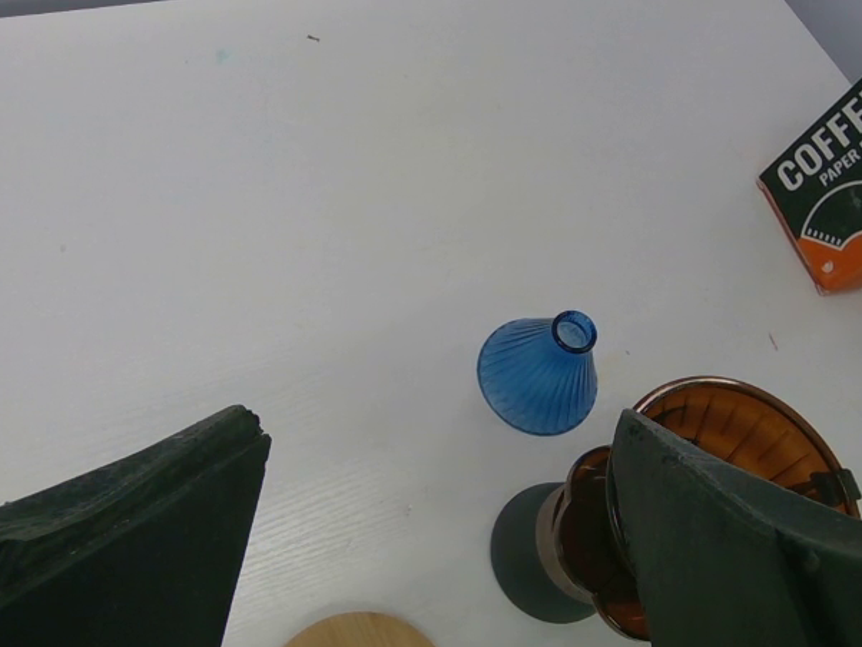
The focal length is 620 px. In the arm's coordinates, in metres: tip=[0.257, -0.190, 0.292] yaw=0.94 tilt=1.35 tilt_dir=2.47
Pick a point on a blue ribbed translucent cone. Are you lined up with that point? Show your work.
Blue ribbed translucent cone: at (537, 377)
Where the gripper would land, going straight down: (367, 561)
Gap right in the image ≈ 0.105 m
Gap up in the image ≈ 0.120 m
Image right, in the arm's axes = (cos(yaw), sin(yaw)) = (cos(0.94), sin(0.94)) = (0.590, 0.808)
Image up, in the arm's axes = (-sin(yaw), cos(yaw)) = (-0.808, 0.590)
Move = gap right × image right + gap up × image up = 0.105 × (0.590, 0.808) + 0.120 × (-0.808, 0.590) = (-0.035, 0.156) m
New position = tip + move = (0.257, -0.190) + (-0.035, 0.156) = (0.222, -0.034) m
Length of the move = √((-0.035)² + 0.156²) = 0.160 m
Lined up (within 0.02 m)? 0.160 ≥ 0.02, so no
